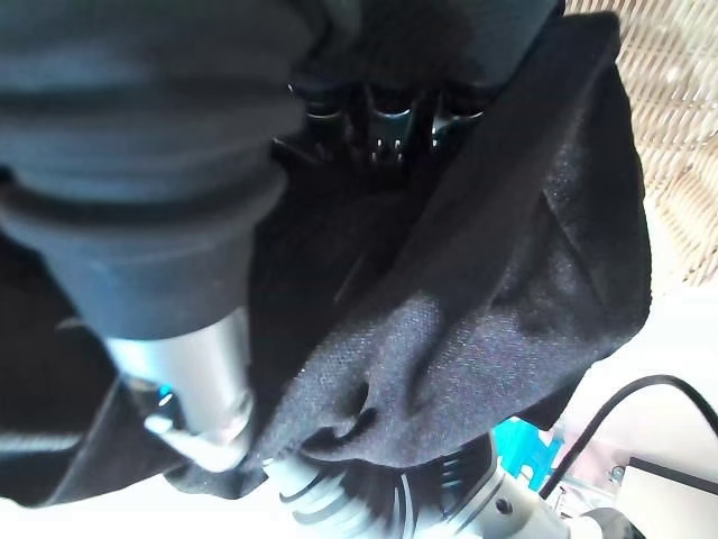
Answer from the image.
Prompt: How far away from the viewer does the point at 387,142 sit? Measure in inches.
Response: approximately 3.8 inches

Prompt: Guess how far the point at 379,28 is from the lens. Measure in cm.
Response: approximately 6.3 centimetres

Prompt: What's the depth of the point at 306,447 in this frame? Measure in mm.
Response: approximately 104 millimetres

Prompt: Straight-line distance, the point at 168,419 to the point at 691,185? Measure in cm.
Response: approximately 25.9 centimetres

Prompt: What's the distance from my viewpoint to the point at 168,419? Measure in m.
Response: approximately 0.076 metres

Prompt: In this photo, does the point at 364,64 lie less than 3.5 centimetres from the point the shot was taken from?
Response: no

